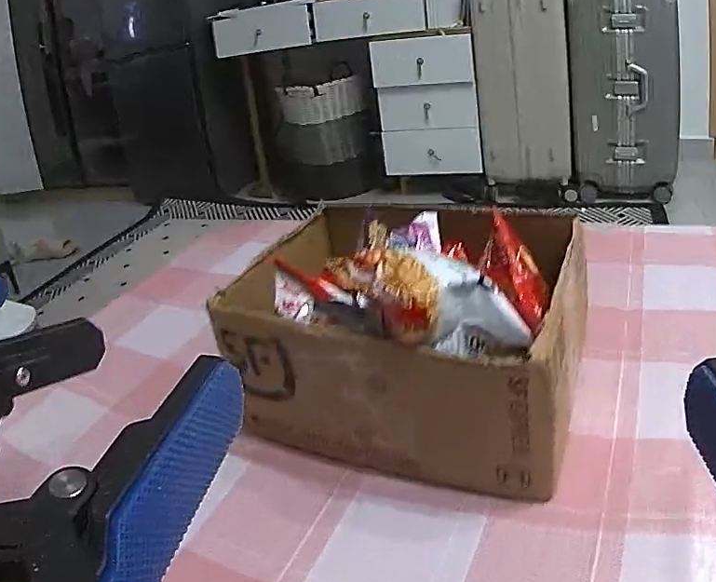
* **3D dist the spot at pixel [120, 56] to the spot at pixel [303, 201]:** 1.30 m
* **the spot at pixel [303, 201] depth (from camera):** 2.68 m
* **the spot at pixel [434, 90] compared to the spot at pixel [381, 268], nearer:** the spot at pixel [381, 268]
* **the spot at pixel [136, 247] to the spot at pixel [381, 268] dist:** 2.43 m
